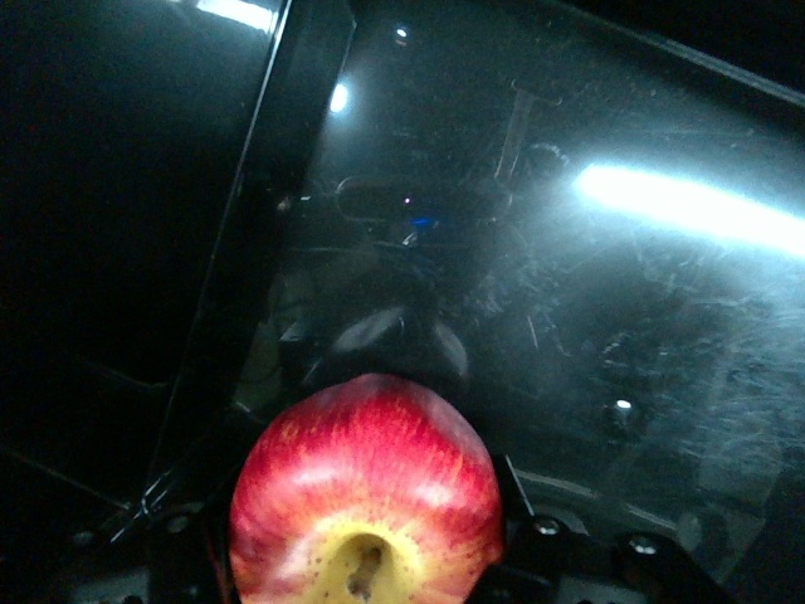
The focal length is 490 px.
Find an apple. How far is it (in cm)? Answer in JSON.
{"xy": [364, 491], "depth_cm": 10.5}
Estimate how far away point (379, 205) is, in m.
0.158
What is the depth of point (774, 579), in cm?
17.5
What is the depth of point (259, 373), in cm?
17.5
